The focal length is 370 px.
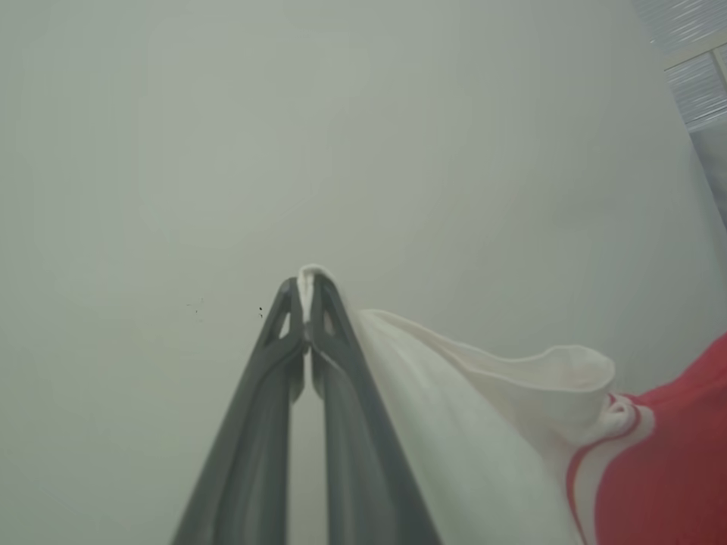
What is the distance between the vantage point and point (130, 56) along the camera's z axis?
0.439 meters

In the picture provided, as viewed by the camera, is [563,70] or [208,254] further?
[563,70]

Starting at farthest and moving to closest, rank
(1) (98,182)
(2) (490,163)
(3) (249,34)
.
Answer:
(2) (490,163) → (3) (249,34) → (1) (98,182)

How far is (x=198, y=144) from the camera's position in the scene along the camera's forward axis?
462 millimetres

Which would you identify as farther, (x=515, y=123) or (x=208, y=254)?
(x=515, y=123)

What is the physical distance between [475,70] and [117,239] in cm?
57.7

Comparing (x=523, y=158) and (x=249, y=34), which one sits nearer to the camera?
(x=249, y=34)

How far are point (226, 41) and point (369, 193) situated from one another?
28.8cm

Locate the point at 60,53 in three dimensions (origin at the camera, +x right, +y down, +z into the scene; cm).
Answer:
(-38.5, -28.0, 41.3)

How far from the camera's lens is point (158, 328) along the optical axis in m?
0.443

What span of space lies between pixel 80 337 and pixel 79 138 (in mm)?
248

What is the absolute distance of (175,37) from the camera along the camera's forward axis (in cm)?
45.7

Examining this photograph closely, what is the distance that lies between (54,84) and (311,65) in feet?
1.101

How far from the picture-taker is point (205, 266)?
18.33 inches

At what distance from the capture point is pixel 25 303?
0.392 meters

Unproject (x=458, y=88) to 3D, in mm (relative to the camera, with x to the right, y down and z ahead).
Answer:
(147, -285, 580)

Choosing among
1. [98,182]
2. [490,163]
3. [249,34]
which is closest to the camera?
[98,182]

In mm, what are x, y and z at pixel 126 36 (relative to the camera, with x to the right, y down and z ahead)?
(-309, -311, 439)

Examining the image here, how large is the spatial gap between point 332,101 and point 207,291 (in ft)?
1.044

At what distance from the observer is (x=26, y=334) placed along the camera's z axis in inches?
15.40

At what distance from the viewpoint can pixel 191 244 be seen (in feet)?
1.503

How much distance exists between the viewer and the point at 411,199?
0.557 meters

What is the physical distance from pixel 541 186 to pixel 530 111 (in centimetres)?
12.3
